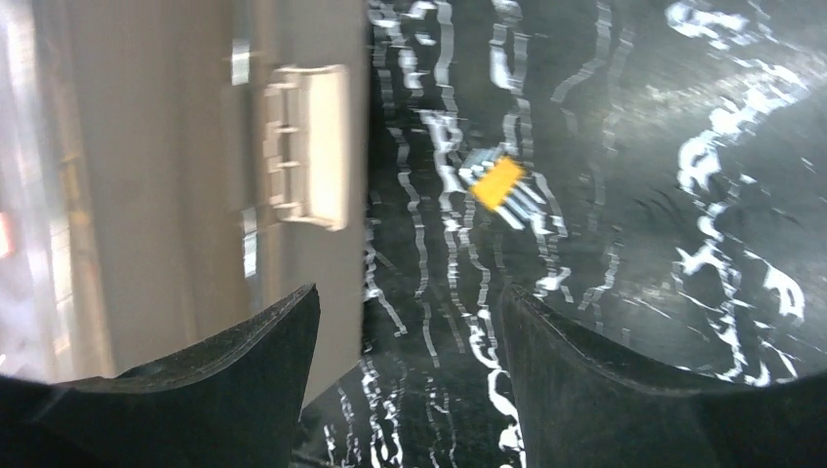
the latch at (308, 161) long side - 0.088 meters
